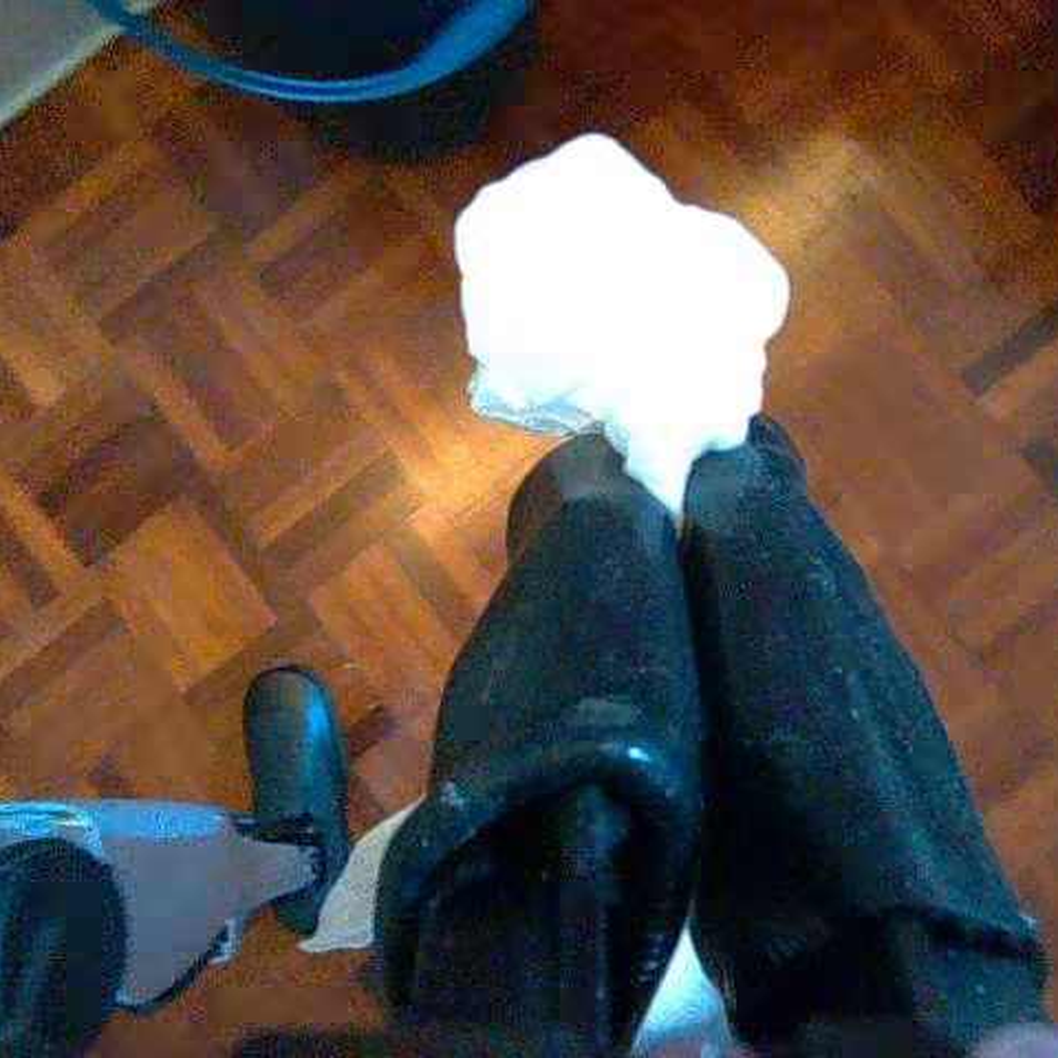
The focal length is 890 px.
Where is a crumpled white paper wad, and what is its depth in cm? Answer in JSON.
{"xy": [616, 294], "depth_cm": 8.3}
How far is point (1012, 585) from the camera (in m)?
0.67
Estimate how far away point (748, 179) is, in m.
0.68
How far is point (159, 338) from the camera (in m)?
0.70
